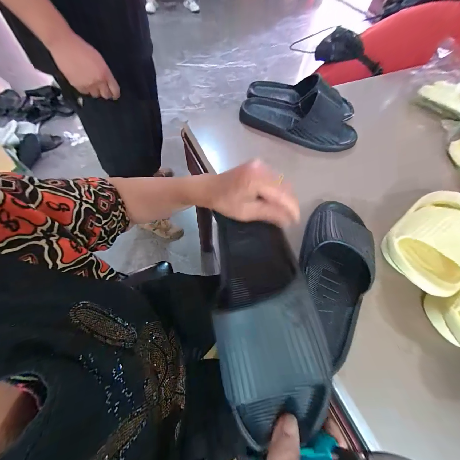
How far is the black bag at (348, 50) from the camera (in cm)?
80.6
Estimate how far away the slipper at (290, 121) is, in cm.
45.8
